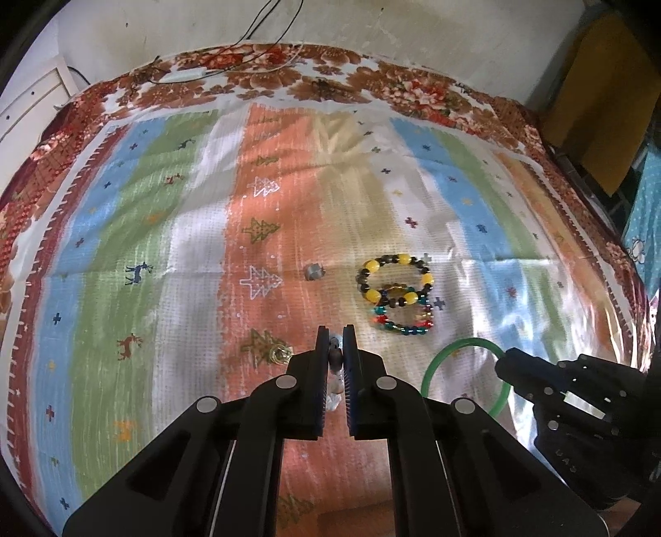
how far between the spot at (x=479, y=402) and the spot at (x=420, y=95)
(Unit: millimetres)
814 mm
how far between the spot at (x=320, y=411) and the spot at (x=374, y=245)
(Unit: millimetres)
238 mm
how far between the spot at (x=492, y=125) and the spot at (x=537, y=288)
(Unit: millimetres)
697 mm
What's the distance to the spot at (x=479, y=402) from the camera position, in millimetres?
214 mm
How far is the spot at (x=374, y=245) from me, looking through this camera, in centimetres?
29.1 cm
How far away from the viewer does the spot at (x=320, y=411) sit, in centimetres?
7.1 cm
